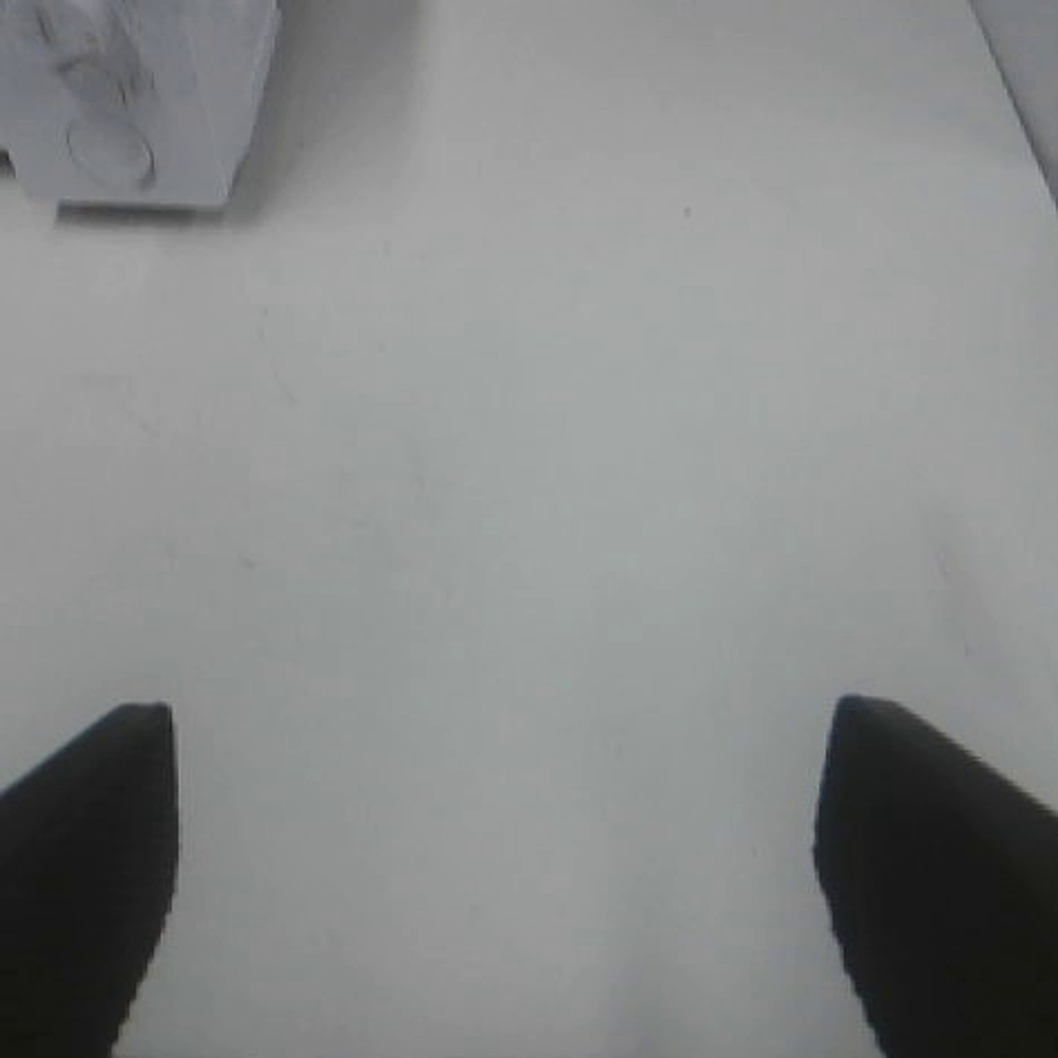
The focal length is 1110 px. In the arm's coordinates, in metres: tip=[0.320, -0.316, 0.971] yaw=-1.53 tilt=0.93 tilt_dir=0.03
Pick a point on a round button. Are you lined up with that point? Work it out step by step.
Round button: at (110, 150)
Where the gripper would land if it went straight down: (462, 1050)
Gap right in the picture: about -0.159 m
Gap up in the picture: about 0.353 m
Picture right, in the arm's axes = (cos(yaw), sin(yaw)) = (cos(-1.53), sin(-1.53)) = (0.041, -0.999)
Picture up, in the arm's axes = (-sin(yaw), cos(yaw)) = (0.999, 0.041)
Move = gap right * picture right + gap up * picture up = -0.159 * (0.041, -0.999) + 0.353 * (0.999, 0.041) = (0.346, 0.173) m
Goal = tip + move = (0.320, -0.316) + (0.346, 0.173) = (0.666, -0.143) m
Length of the move = sqrt(0.346^2 + 0.173^2) = 0.387 m
Lined up (within 0.02 m)? 0.387 >= 0.02, so no
